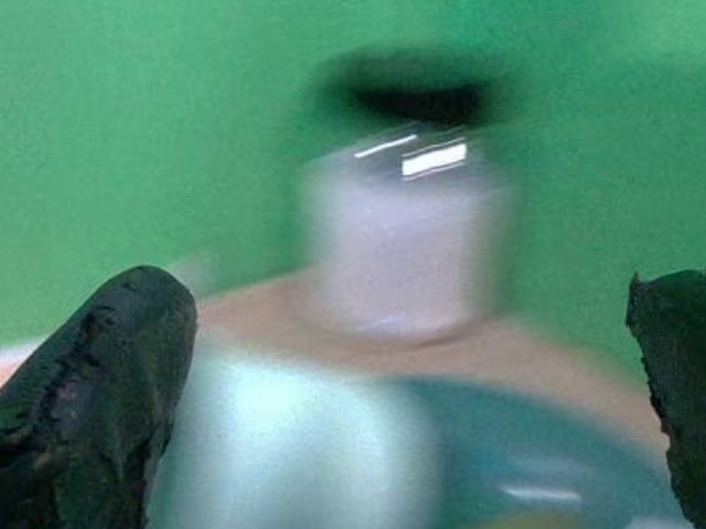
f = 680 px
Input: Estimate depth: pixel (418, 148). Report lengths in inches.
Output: It's about 14.1 inches away.
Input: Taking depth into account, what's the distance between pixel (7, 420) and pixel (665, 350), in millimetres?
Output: Estimated: 79 millimetres.
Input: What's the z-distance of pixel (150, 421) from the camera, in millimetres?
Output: I'd estimate 79 millimetres.
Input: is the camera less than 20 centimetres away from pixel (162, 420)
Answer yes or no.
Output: yes
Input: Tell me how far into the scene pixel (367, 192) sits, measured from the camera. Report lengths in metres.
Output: Close to 0.356 metres.
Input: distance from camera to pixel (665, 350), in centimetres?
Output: 9.0 centimetres, roughly.
